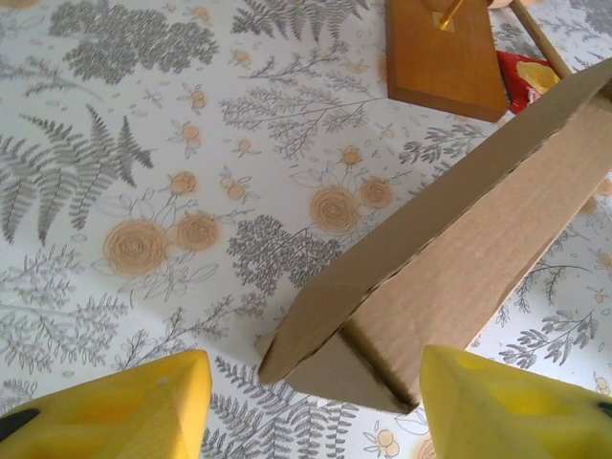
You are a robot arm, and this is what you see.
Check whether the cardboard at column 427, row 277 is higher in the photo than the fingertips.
yep
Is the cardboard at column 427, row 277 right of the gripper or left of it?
right
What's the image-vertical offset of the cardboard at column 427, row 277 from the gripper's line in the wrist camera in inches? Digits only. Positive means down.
-0.2
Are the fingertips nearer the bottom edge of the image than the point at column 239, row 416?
nope
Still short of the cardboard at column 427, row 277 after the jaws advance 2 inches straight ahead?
nope
